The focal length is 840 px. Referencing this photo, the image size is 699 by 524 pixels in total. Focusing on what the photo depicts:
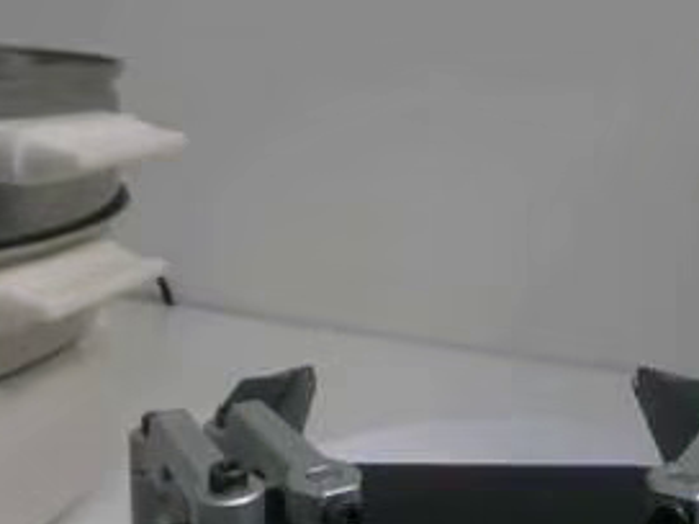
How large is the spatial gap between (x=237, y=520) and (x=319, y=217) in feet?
1.805

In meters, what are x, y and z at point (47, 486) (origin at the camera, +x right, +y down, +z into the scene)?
(-0.135, 0.100, 0.407)

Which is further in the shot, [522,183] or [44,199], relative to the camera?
[522,183]

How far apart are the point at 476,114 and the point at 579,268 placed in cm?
14.2

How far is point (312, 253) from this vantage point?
70.2 centimetres

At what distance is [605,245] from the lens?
62.4cm

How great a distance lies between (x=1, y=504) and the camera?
0.382 meters

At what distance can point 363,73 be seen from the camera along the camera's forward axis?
65.1 centimetres

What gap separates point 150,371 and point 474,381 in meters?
0.227

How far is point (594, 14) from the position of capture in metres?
0.583

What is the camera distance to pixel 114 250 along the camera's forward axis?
0.404m

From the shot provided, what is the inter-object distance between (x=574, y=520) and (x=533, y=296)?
513mm

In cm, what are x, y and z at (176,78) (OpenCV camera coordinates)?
(-14.2, -15.3, 70.5)

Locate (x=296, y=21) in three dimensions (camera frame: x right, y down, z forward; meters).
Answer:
(-0.041, -0.190, 0.658)

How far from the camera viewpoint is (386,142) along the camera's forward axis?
0.658 metres

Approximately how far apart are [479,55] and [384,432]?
301 millimetres

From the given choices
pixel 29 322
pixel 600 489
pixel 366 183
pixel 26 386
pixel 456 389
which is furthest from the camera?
pixel 366 183

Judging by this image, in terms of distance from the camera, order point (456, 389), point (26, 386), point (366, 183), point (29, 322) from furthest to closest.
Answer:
point (366, 183) → point (456, 389) → point (26, 386) → point (29, 322)

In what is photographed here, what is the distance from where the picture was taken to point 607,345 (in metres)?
0.641

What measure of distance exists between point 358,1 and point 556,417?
0.340 metres

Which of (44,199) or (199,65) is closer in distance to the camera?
(44,199)

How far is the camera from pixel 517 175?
0.631m

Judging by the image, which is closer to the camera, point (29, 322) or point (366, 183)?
point (29, 322)
